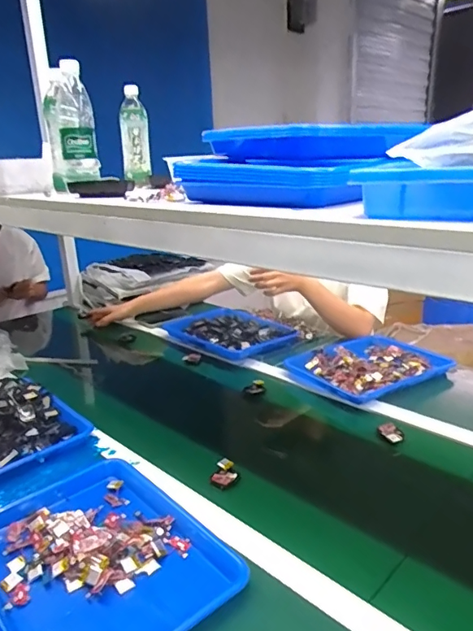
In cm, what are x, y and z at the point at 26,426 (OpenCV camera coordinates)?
(-38.4, 20.3, 88.5)

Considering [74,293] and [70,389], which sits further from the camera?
[74,293]

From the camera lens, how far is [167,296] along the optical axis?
1.467 m

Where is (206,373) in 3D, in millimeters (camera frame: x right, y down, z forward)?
(-74, 140, 1179)

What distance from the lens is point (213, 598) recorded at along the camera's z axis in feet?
1.693

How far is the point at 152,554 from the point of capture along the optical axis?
595 millimetres

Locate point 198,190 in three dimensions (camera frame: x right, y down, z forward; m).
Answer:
(-0.048, -0.157, 0.626)

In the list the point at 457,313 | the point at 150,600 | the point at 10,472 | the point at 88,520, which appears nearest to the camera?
the point at 150,600

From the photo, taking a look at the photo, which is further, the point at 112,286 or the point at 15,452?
the point at 112,286

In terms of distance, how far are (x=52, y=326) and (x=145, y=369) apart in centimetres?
36.6

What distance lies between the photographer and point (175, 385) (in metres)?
1.986

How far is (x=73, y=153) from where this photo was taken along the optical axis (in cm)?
85.4

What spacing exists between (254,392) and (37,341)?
1061 millimetres

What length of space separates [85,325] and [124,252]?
10.49 inches

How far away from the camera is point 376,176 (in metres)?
0.426

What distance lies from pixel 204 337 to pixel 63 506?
0.616 meters

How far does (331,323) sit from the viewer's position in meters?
1.264

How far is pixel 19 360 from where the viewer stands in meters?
1.210

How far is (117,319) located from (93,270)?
9.53 inches

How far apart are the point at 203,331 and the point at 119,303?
31.7 centimetres

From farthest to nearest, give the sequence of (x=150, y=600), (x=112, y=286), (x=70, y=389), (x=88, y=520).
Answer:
(x=112, y=286), (x=70, y=389), (x=88, y=520), (x=150, y=600)

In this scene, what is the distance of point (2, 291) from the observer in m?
1.635

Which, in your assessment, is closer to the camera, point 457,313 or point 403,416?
point 403,416
